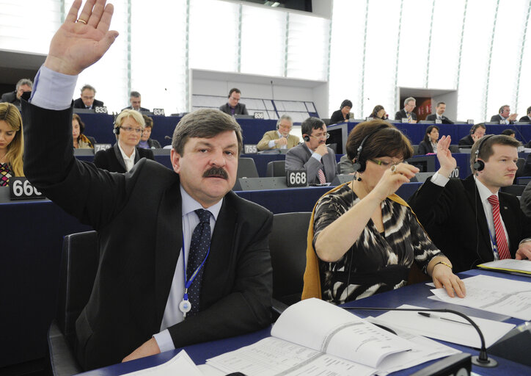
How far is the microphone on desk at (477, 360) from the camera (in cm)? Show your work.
Endpoints: (348, 307), (491, 367)
True size ≈ 32.3 cm
Apparent size = sqrt((491 - 348)^2 + (367 - 307)^2) = 155 px
Focal length ≈ 380 px
Distance from the camera = focal length * true size / apparent size = 380 * 32.3 / 155 = 79.2 cm
